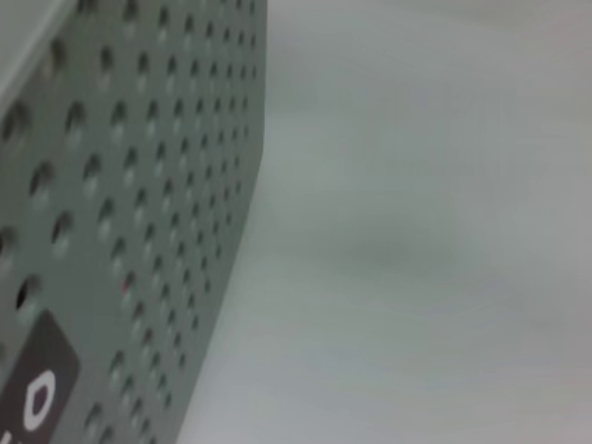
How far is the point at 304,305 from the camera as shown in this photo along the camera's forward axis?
243mm

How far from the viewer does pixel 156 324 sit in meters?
0.162

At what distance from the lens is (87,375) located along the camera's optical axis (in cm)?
13.0

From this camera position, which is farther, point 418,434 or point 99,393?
point 418,434

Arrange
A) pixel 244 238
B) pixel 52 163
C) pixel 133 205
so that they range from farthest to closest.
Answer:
pixel 244 238, pixel 133 205, pixel 52 163

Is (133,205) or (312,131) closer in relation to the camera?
(133,205)

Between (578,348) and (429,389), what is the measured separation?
4.3cm

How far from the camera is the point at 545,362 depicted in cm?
23.4

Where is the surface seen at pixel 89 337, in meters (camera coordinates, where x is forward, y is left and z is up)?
(0.128, 0.032, -0.018)

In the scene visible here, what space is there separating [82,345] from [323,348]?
0.385 ft

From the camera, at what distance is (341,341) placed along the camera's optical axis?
0.776 ft

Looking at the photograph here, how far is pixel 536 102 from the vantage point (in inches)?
11.40

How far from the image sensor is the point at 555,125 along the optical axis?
28.4 centimetres

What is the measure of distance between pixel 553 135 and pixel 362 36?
0.245 feet

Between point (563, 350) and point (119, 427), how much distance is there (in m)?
0.135

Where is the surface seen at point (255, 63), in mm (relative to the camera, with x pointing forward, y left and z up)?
(209, 10, 39)

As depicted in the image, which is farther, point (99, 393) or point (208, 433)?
point (208, 433)

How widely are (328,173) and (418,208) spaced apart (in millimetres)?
31

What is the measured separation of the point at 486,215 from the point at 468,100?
47mm

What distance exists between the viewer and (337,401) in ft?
0.741

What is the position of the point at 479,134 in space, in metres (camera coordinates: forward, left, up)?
(0.281, -0.059, 0.028)

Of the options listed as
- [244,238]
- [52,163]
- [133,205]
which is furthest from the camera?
[244,238]

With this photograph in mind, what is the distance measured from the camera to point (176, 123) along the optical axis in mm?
152
